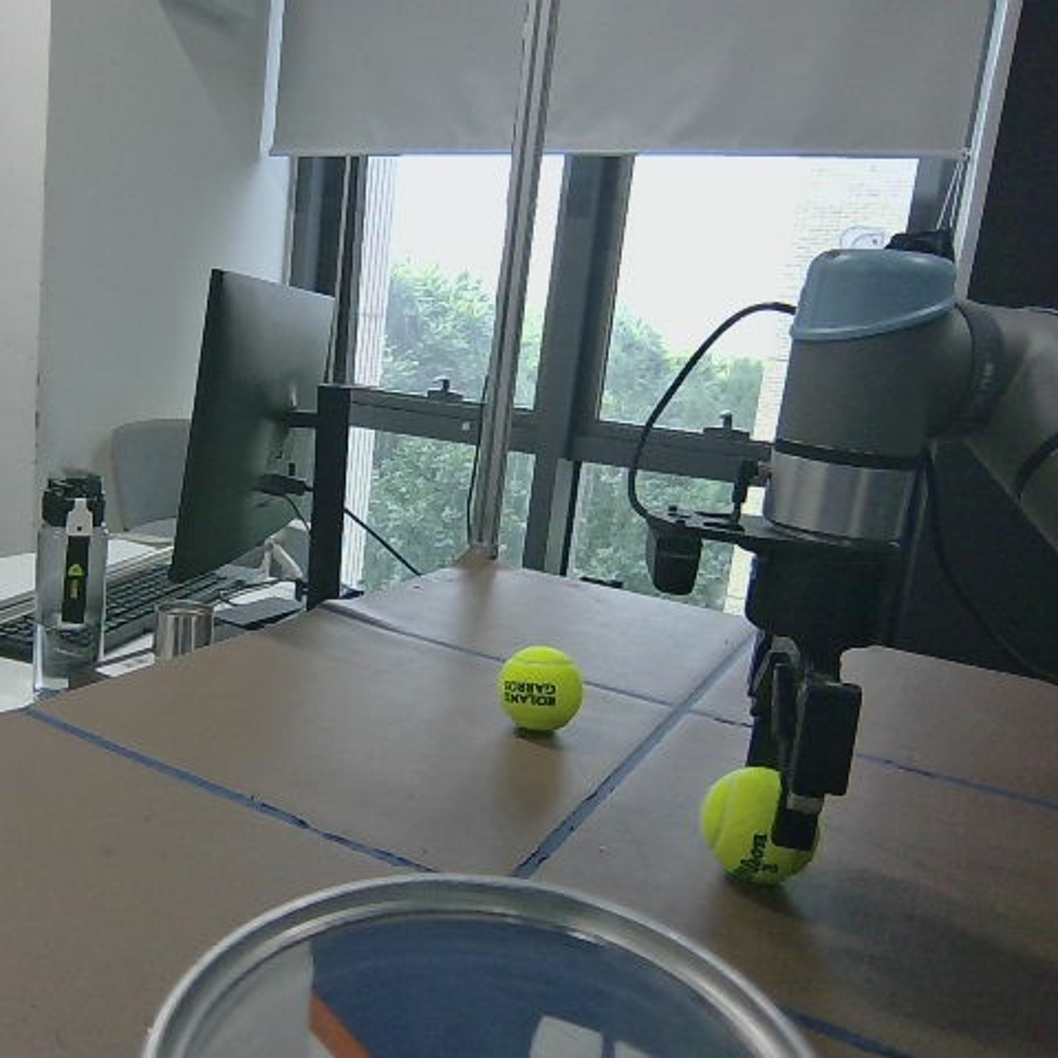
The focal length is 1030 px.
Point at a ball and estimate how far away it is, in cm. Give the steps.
Location: (543, 684)
Edge pixels: (499, 688), (583, 688)
Span in the image = 583 - 499 = 84 px
Real span ≈ 6.5 cm
Depth = focal length × real span / span in the image = 1030 × 6.5 / 84 = 79.7 cm
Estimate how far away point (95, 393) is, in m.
2.41
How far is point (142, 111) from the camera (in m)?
2.42
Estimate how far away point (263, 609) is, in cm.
134.9
